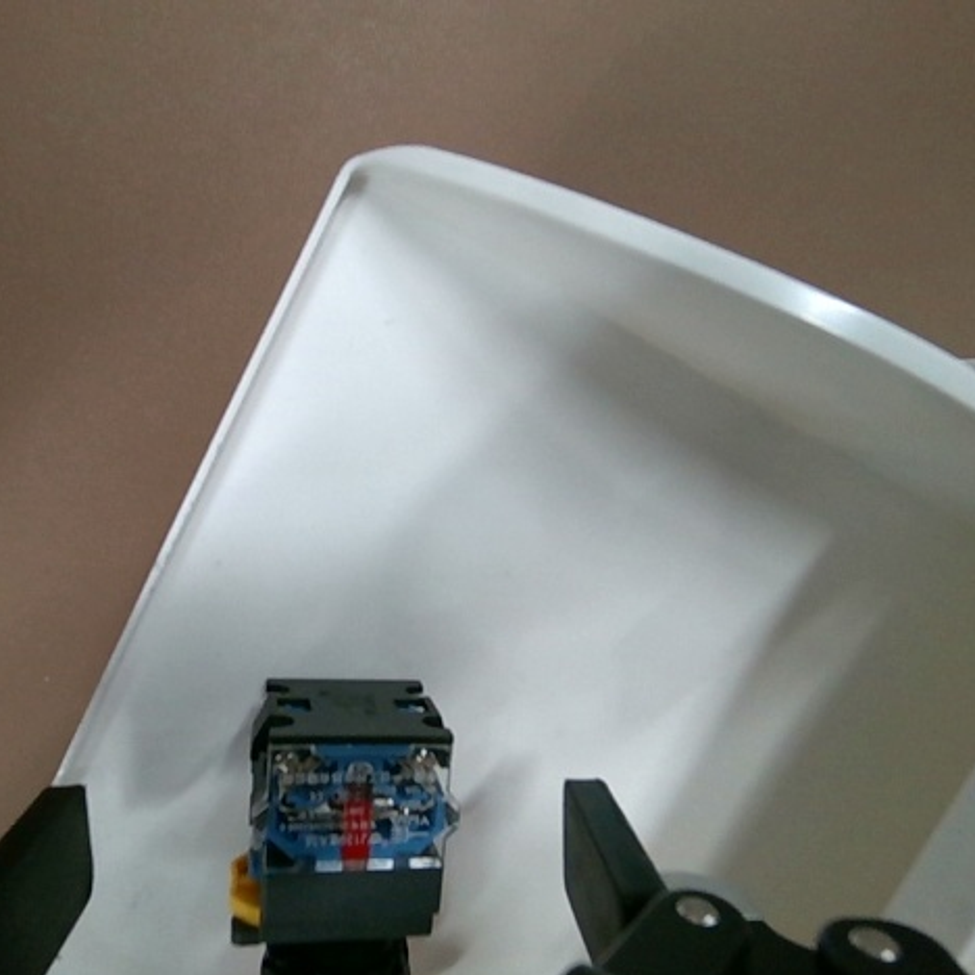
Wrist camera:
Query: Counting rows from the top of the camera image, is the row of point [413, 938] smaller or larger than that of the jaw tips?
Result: larger
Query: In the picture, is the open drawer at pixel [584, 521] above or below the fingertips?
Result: above
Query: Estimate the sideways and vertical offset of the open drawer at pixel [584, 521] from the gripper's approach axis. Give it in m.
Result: right: 0.053m, up: 0.055m
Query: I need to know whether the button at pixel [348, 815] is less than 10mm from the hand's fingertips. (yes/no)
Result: no
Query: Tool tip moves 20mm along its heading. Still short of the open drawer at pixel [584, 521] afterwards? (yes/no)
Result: no
